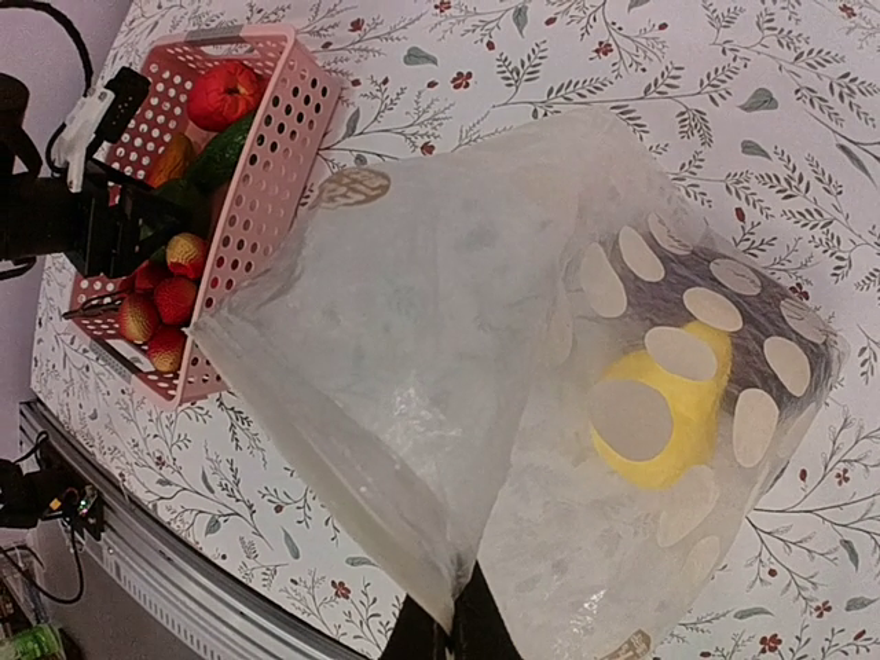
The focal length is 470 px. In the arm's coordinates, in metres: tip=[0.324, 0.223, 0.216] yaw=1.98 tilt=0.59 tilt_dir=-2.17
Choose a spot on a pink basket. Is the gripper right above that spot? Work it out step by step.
Pink basket: at (267, 186)
Where the gripper would land: (556, 422)
Offset right in the picture ≈ -0.189 m
Offset up in the picture ≈ 0.169 m
Picture right, in the arm's axes = (cos(yaw), sin(yaw)) = (cos(1.98), sin(1.98)) = (-0.398, 0.917)
Picture up, in the arm's axes = (-sin(yaw), cos(yaw)) = (-0.917, -0.398)
Move = offset right · picture right + offset up · picture up = -0.189 · (-0.398, 0.917) + 0.169 · (-0.917, -0.398) = (-0.080, -0.241) m
Target = tip + move = (0.324, 0.223) + (-0.080, -0.241) = (0.244, -0.018) m
Length of the move = √((-0.080)² + (-0.241)²) = 0.254 m
Lined up (within 0.02 m)? 0.254 ≥ 0.02, so no
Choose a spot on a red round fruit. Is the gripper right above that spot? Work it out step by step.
Red round fruit: at (227, 92)
Where the gripper would land: (556, 422)
Offset right in the picture ≈ -0.240 m
Offset up in the picture ≈ 0.265 m
Picture right, in the arm's axes = (cos(yaw), sin(yaw)) = (cos(1.98), sin(1.98)) = (-0.398, 0.917)
Picture up, in the arm's axes = (-sin(yaw), cos(yaw)) = (-0.917, -0.398)
Move = offset right · picture right + offset up · picture up = -0.240 · (-0.398, 0.917) + 0.265 · (-0.917, -0.398) = (-0.147, -0.326) m
Target = tip + move = (0.324, 0.223) + (-0.147, -0.326) = (0.177, -0.103) m
Length of the move = √((-0.147)² + (-0.326)²) = 0.358 m
Lined up (within 0.02 m)? 0.358 ≥ 0.02, so no
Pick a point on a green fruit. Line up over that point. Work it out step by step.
Green fruit: at (215, 164)
Where the gripper would land: (556, 422)
Offset right in the picture ≈ -0.262 m
Offset up in the picture ≈ 0.208 m
Picture right, in the arm's axes = (cos(yaw), sin(yaw)) = (cos(1.98), sin(1.98)) = (-0.398, 0.917)
Picture up, in the arm's axes = (-sin(yaw), cos(yaw)) = (-0.917, -0.398)
Move = offset right · picture right + offset up · picture up = -0.262 · (-0.398, 0.917) + 0.208 · (-0.917, -0.398) = (-0.086, -0.323) m
Target = tip + move = (0.324, 0.223) + (-0.086, -0.323) = (0.238, -0.100) m
Length of the move = √((-0.086)² + (-0.323)²) = 0.334 m
Already lined up (within 0.02 m)? 0.334 ≥ 0.02, so no
